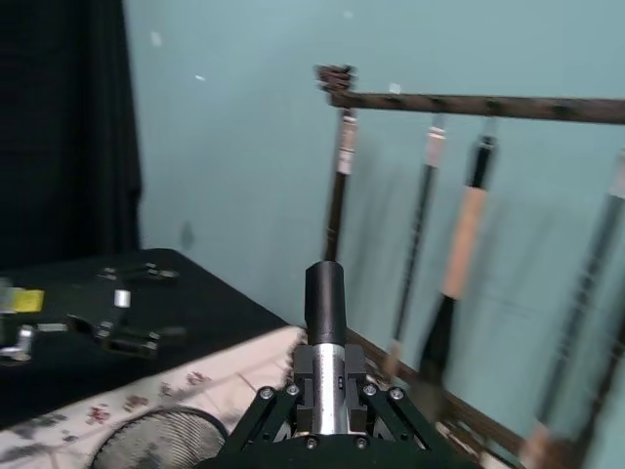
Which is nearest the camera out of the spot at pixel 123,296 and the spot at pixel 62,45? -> Pretty sure it's the spot at pixel 123,296.
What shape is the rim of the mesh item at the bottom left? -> Its rim is rounded, like a circle or oval.
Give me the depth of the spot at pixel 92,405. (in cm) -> It's about 40.6 cm away.
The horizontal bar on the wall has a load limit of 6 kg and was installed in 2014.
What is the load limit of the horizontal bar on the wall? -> The bar's load limit is 6 kg.
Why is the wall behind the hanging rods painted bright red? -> The wall isn't red; it's a light blue-green.
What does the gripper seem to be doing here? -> Holding a black and silver object
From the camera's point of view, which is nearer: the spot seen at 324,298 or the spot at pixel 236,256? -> The spot seen at 324,298, I think.
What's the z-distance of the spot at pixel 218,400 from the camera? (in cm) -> 43.5 cm.
